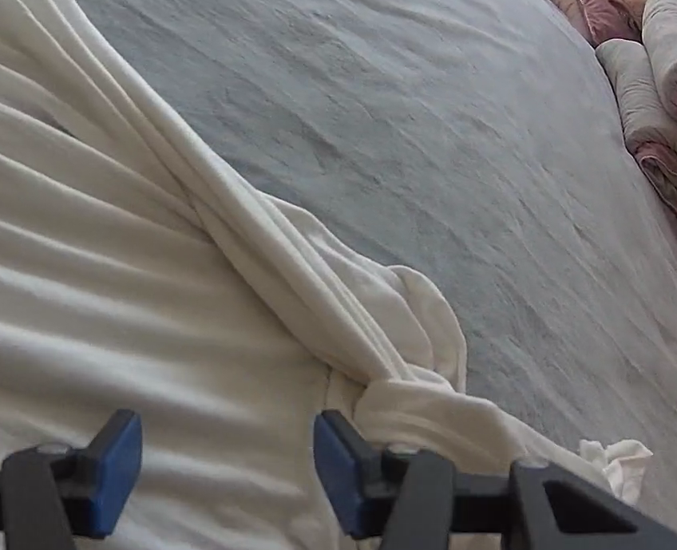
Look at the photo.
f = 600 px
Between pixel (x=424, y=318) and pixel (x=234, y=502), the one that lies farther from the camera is pixel (x=424, y=318).
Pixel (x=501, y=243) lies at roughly 38.7 cm from the camera.
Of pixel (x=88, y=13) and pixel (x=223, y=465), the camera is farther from pixel (x=88, y=13).
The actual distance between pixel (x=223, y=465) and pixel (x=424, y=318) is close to 11.9 cm.
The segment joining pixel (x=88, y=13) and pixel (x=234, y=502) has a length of 22.1 cm.
